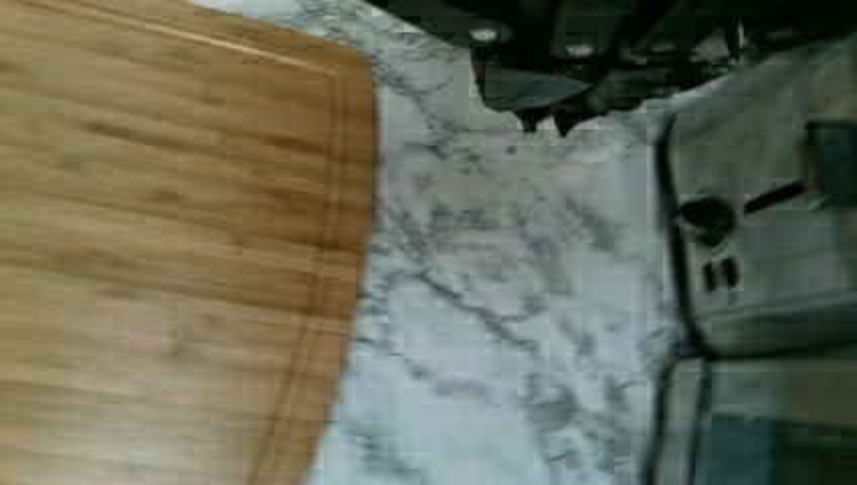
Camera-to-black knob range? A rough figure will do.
About 359 mm
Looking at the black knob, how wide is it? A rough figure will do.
About 28 mm
